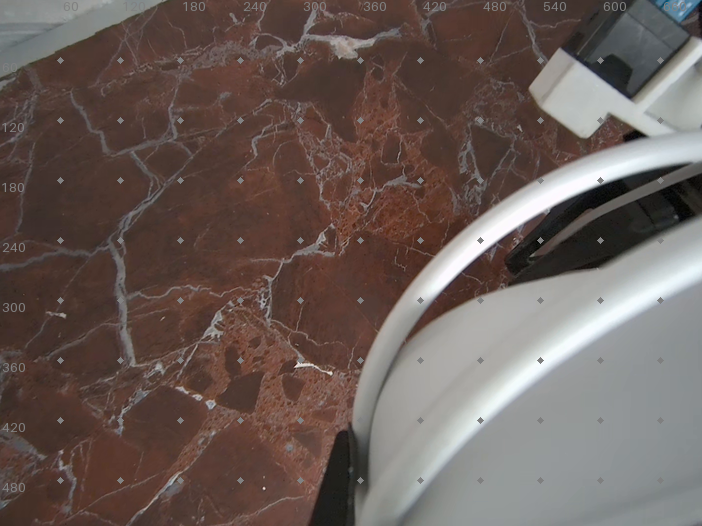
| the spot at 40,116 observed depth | 24 centimeters |
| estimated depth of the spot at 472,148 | 28 centimeters |
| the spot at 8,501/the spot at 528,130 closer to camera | The spot at 8,501 |
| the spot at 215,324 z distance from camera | 23 centimeters |
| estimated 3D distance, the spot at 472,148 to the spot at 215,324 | 24 centimeters |
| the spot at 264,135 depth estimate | 26 centimeters |
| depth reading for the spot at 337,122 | 27 centimeters |
